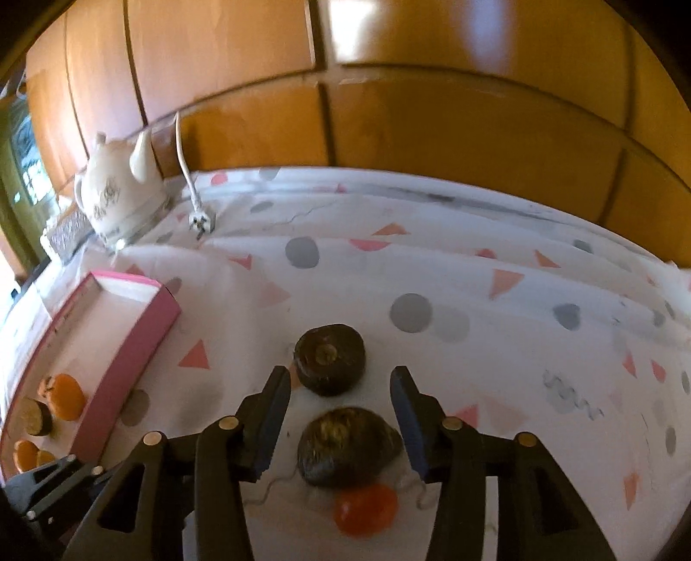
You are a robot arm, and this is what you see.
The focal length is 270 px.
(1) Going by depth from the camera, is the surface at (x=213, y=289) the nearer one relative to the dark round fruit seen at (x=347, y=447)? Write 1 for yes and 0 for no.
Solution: 0
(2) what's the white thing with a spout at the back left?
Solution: It's a teapot or kettle.
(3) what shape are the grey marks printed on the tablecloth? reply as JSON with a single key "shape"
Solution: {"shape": "round"}
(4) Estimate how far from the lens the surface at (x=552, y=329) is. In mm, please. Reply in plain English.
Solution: Relative to the camera, the surface at (x=552, y=329) sits at a depth of 157 millimeters.
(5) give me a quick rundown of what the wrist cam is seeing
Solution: The gripper's black fingers are open over a table with a white patterned cloth, with dark round fruit-like items and a small orange-red one around them. A pink-edged white container with a few small items is on the left, and a white teapot stands behind it. Shiny brown wood panelling runs along the back.
